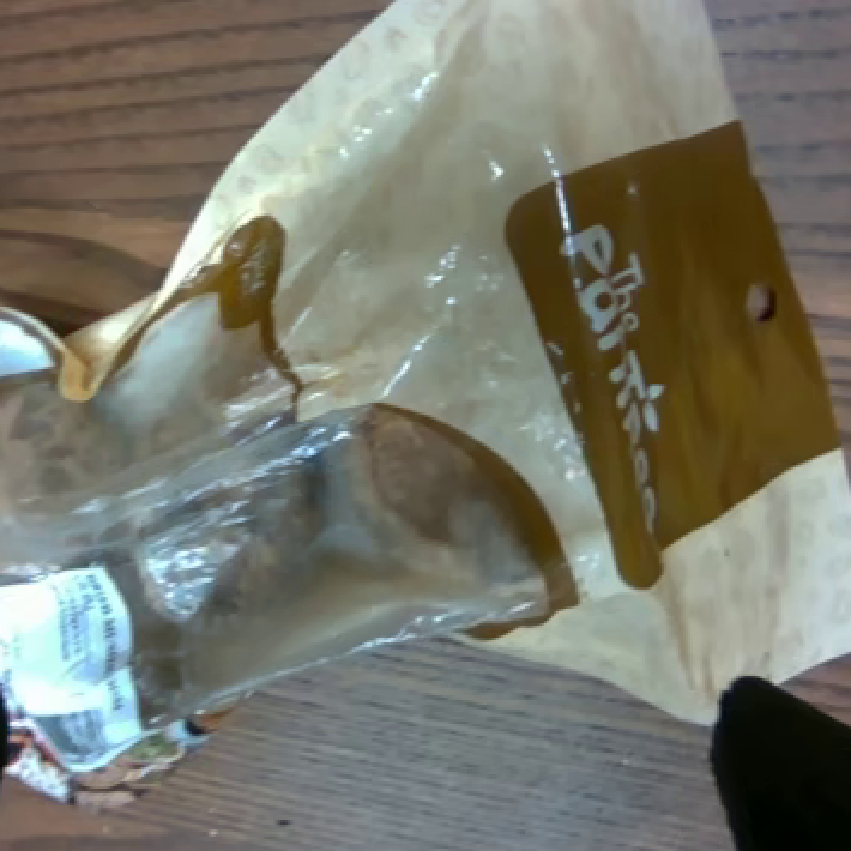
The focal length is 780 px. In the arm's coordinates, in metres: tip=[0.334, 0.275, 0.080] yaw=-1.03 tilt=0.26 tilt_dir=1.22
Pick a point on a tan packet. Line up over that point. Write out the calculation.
Tan packet: at (492, 200)
Spot straight below the gripper: (411, 556)
Gap right in the picture ≈ 0.011 m
Gap up in the picture ≈ 0.063 m
Picture right, in the arm's axes = (cos(yaw), sin(yaw)) = (cos(-1.03), sin(-1.03)) = (0.515, -0.857)
Picture up, in the arm's axes = (-sin(yaw), cos(yaw)) = (0.857, 0.515)
Move = gap right × picture right + gap up × picture up = 0.011 × (0.515, -0.857) + 0.063 × (0.857, 0.515) = (0.060, 0.023) m
Goal = tip + move = (0.334, 0.275) + (0.060, 0.023) = (0.394, 0.298) m
Length of the move = √(0.060² + 0.023²) = 0.064 m
Lined up before the move (within 0.02 m)? 0.064 ≥ 0.02, so no
